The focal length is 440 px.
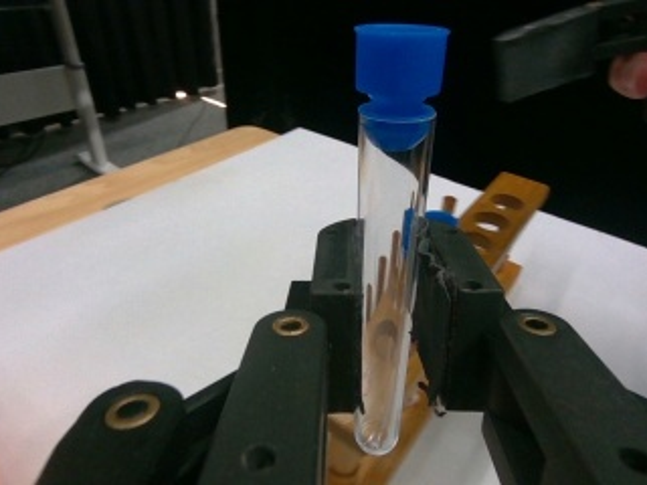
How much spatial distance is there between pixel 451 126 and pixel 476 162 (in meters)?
0.10

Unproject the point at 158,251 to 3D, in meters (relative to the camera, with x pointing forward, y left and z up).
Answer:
(0.362, 0.133, -0.007)

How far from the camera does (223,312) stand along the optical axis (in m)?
0.31

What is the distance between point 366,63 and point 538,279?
341mm

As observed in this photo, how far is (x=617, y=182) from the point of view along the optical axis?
80.3cm

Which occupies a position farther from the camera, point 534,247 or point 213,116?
point 213,116

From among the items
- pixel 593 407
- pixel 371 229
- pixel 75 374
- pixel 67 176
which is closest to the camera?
pixel 593 407

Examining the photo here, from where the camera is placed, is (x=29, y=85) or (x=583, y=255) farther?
(x=29, y=85)

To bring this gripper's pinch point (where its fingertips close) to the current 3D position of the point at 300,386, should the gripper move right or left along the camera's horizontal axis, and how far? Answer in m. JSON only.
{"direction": "left", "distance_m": 0.019}

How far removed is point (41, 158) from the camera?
1822 mm

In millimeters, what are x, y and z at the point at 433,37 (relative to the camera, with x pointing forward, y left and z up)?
(61, -15, 29)

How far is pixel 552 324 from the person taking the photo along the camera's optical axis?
0.07m

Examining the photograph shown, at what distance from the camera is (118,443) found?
0.183ft

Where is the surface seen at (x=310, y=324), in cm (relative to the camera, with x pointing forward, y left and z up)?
(7.3, 0.2, -1.4)

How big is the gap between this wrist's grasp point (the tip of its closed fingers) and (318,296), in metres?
0.04

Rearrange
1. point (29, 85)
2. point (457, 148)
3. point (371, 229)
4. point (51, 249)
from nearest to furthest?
point (371, 229)
point (51, 249)
point (457, 148)
point (29, 85)

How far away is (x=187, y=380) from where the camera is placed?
263mm

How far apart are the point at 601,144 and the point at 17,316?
91.0cm

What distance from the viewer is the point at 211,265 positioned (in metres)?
0.35

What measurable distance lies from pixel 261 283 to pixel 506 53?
231mm

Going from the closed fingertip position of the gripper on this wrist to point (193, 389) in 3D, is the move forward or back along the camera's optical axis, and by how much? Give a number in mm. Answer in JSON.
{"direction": "forward", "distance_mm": 146}

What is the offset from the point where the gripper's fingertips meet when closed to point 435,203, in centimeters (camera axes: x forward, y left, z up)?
(33.4, -10.0, 4.8)

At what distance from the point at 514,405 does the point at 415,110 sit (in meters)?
0.05

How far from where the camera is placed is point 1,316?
0.30 m

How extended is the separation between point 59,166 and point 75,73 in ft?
1.39

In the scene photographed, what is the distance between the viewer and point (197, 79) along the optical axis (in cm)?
247.2

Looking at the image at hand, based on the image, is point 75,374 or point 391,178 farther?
point 75,374
